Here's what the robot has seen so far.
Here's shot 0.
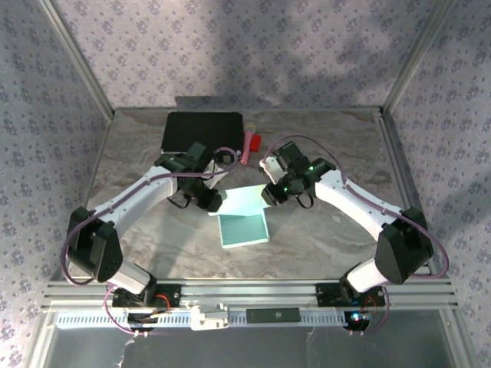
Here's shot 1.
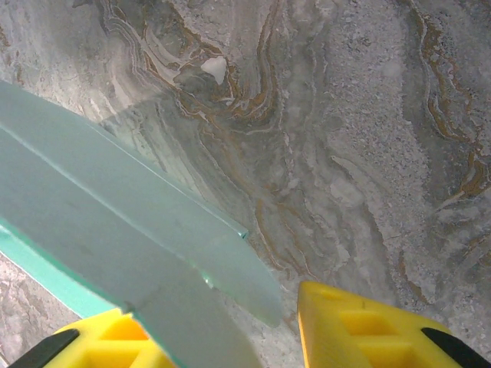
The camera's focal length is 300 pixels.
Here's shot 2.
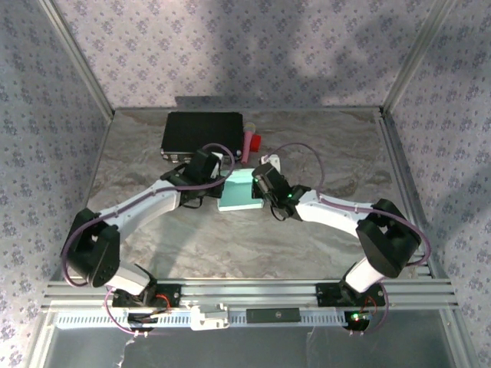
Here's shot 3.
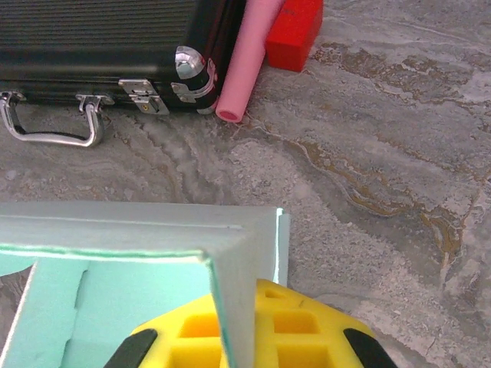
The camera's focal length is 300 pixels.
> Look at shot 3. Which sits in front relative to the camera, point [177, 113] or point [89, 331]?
point [89, 331]
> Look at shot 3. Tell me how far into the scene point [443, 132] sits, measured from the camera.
0.213 meters
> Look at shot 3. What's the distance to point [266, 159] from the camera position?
0.231 meters
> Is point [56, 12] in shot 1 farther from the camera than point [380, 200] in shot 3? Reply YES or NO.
YES
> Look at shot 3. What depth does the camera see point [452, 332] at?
0.166 meters
